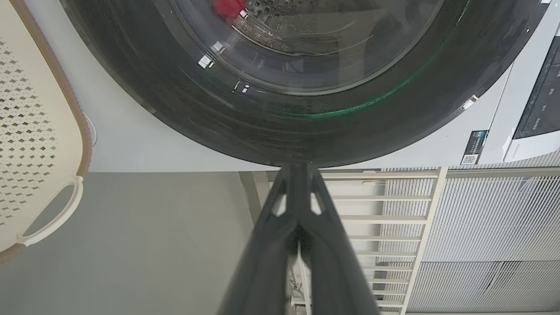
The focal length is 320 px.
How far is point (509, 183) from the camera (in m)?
1.700
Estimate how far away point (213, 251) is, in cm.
118.6
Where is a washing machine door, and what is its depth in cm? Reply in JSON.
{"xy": [107, 22], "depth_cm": 32.3}
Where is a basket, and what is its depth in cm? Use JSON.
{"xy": [67, 88], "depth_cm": 42.1}
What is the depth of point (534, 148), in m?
0.457
